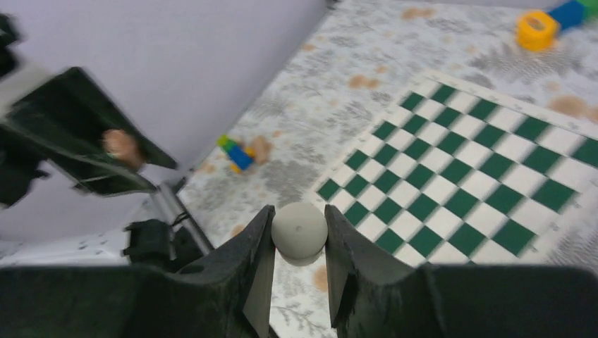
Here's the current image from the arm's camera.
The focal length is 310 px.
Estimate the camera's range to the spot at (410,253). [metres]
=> around 0.434 metres
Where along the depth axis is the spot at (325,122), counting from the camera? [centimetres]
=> around 64.1 centimetres
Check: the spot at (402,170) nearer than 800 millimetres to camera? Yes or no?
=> yes
